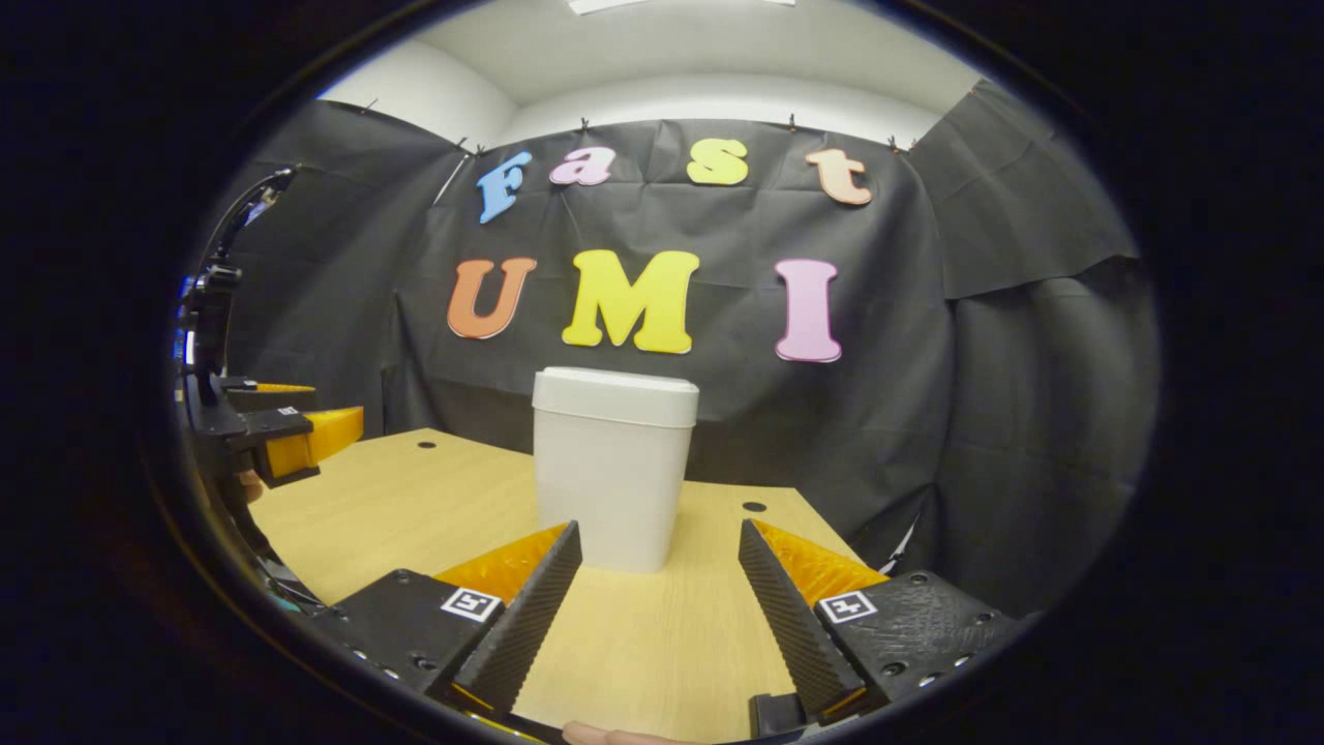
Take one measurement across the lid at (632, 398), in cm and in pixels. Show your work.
True size ≈ 18.6 cm
Opposite edges: (533, 387), (696, 405)
Apparent size = sqrt((696 - 533)^2 + (405 - 387)^2) = 164 px
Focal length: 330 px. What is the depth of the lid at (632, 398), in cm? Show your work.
Depth = focal length * true size / apparent size = 330 * 18.6 / 164 = 37.4 cm
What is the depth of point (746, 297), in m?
0.79
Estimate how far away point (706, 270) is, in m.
0.80
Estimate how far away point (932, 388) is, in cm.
67.1
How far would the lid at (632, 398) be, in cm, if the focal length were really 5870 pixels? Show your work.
Depth = focal length * true size / apparent size = 5870 * 18.6 / 164 = 665.7 cm
